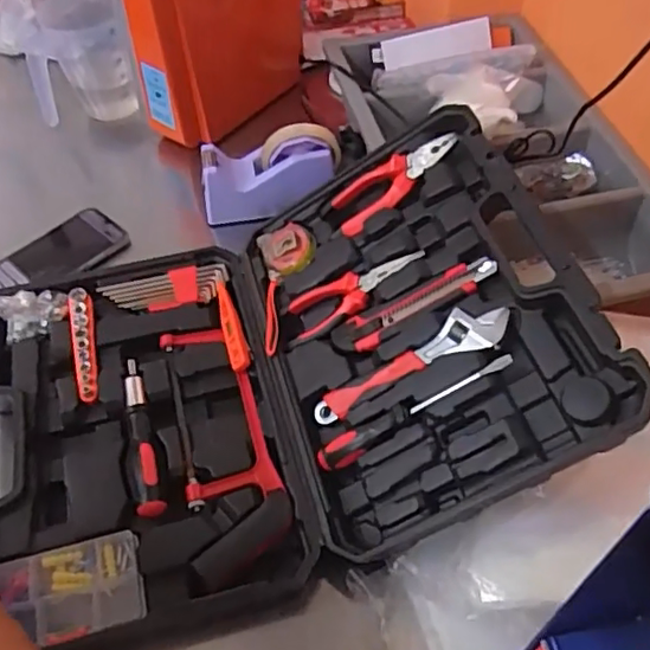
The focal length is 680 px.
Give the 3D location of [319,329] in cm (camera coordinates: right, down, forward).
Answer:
(-0.6, 0.5, 65.6)

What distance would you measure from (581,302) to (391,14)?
2.350ft

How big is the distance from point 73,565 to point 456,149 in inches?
19.86

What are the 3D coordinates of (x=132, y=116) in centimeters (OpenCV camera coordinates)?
(-26.5, -28.6, 94.4)

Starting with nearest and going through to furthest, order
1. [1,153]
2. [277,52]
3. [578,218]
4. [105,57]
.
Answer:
1. [578,218]
2. [105,57]
3. [277,52]
4. [1,153]

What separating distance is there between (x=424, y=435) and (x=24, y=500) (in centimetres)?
34.3

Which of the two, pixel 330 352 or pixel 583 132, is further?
pixel 583 132

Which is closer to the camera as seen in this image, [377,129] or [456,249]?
[456,249]

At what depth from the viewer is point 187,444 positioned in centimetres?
61.3

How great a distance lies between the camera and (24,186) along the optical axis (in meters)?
1.669

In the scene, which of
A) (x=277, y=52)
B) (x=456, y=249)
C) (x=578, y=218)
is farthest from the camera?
(x=277, y=52)

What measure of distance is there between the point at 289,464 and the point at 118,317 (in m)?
0.243

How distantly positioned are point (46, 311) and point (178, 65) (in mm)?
339

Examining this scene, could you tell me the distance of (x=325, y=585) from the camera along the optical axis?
597 millimetres

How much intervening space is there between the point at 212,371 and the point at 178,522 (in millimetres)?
152

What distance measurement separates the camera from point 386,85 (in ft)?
2.714

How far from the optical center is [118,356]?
26.65 inches

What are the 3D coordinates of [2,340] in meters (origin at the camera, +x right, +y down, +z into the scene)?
(-0.319, 0.015, 0.683)

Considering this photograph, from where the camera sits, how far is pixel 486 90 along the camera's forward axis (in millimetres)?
797

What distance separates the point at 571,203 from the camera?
2.323 ft

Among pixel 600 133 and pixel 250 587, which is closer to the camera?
pixel 250 587

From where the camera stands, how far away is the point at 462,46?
87.7 centimetres

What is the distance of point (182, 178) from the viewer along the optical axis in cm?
95.3
